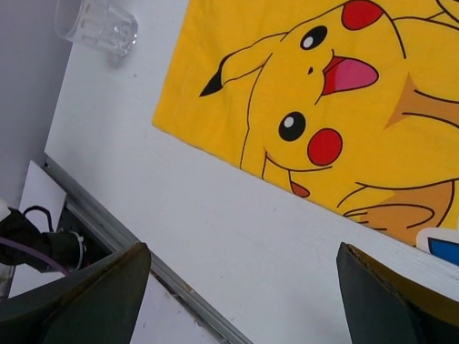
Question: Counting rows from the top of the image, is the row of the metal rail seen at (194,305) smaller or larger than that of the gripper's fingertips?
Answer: The row number is larger for the metal rail seen at (194,305).

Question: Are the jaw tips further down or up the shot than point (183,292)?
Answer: In the shot, the jaw tips appear further up.

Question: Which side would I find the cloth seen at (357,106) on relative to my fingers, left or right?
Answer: Going by the photo, right.

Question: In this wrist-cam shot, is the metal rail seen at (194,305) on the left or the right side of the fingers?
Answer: Left, judging by the image.

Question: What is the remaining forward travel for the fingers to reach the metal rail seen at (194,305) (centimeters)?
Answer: Approximately 9.8 cm.

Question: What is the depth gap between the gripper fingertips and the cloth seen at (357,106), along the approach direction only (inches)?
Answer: That'd be 7.3 in.

